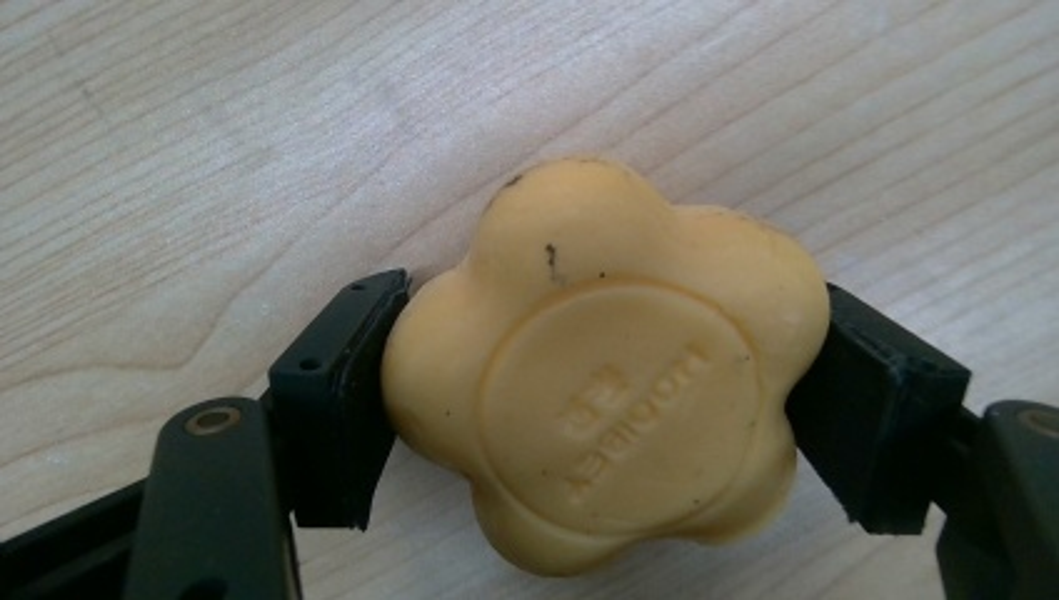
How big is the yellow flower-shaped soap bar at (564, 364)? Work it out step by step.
Real size ≈ 5.6 cm
Edge pixels: (412, 303), (792, 455)
Size in pixels = √((792 − 412)² + (455 − 303)²) = 409 px
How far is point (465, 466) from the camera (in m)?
0.073
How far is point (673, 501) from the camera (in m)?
0.070
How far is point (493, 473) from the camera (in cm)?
7.1
